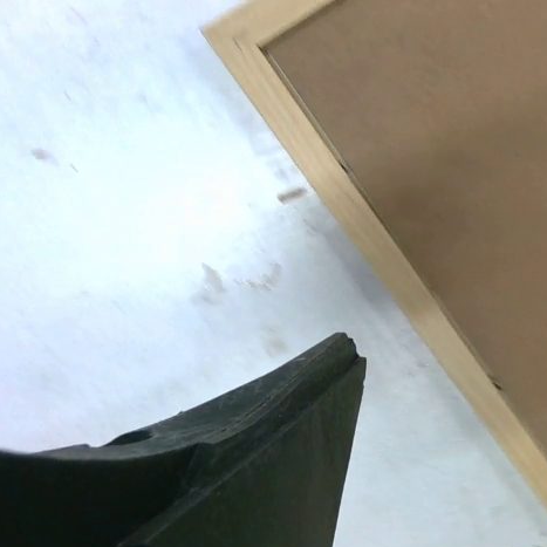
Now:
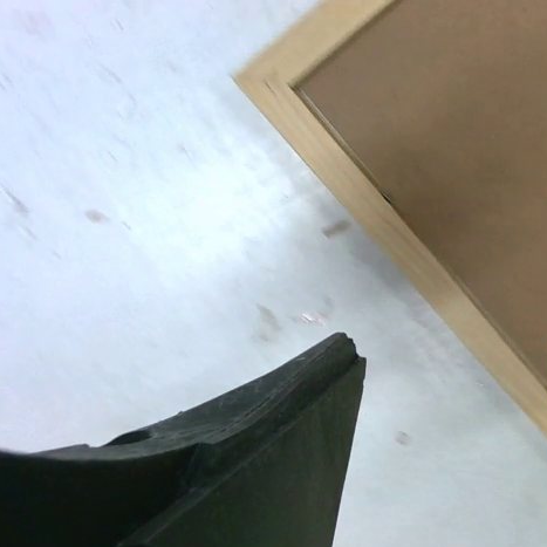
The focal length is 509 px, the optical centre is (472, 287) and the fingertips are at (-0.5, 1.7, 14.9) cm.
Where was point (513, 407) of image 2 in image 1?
[473, 417]
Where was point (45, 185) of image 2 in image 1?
out of view
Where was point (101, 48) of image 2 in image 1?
out of view
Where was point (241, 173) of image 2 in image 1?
[203, 131]
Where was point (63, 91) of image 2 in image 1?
[24, 23]
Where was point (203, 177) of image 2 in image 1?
[163, 129]
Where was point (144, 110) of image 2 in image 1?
[107, 54]
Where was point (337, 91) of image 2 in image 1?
[307, 60]
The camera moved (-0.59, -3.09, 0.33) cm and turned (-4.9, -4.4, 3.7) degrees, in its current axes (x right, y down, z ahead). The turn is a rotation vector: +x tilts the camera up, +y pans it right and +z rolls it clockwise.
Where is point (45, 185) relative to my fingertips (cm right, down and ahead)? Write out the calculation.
Same point in image 1: out of view, so can't triangulate
Depth: about 20.2 cm
Right of the camera: about -17.3 cm
Down from the camera: about -4.1 cm
From the fingertips = (right, down, depth) - fingertips = (-17.3, -4.1, 20.2) - (-0.5, 1.7, 14.9) = (-16.8, -5.8, 5.3) cm
If I closed now, would that point be between the fingertips? no
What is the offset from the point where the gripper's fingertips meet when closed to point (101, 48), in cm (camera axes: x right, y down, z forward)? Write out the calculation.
Same point in image 1: out of view, so can't triangulate
Depth: about 19.5 cm
Right of the camera: about -14.5 cm
Down from the camera: about -9.3 cm
From the fingertips = (right, down, depth) - fingertips = (-14.5, -9.3, 19.5) - (-0.5, 1.7, 14.9) = (-14.0, -11.0, 4.6) cm
If I closed now, would that point be between the fingertips? no
